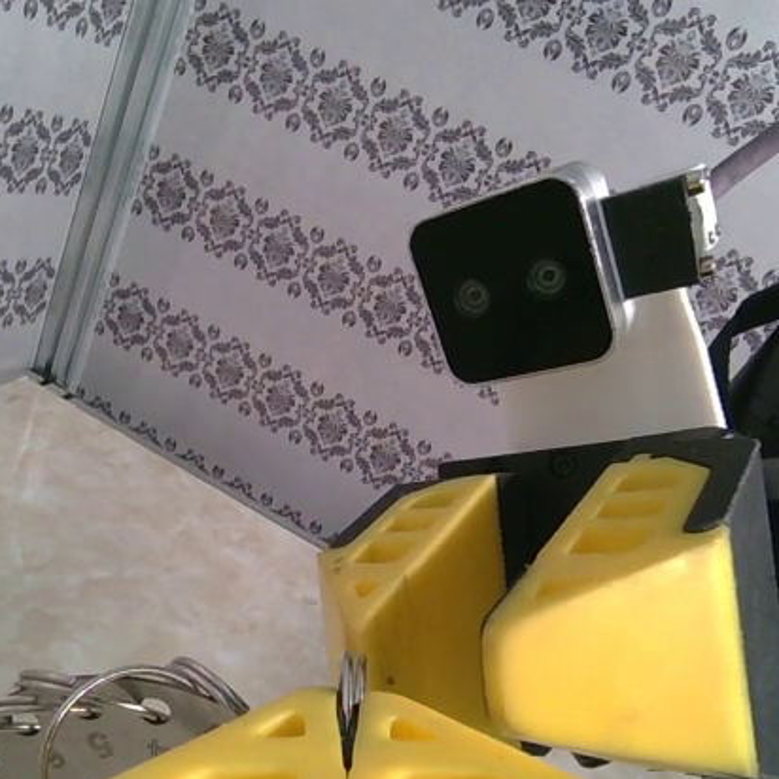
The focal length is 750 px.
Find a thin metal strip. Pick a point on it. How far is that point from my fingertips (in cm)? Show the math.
Where the fingertips would meet: pixel (349, 731), depth ≈ 9.4 cm
Thin metal strip: pixel (135, 99), depth ≈ 68.0 cm
Forward = object depth - fingertip depth = 68.0 - 9.4 = 58.6 cm
Right of the fingertips ≈ -19.2 cm
Down from the fingertips ≈ -36.6 cm
Straight-line distance = sqrt(forward^2 + right^2 + down^2) = sqrt(58.6^2 + (-19.2)^2 + (-36.6)^2) = 71.7 cm
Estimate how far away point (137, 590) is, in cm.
52.7
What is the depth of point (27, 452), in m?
0.614
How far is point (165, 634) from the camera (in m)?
0.501
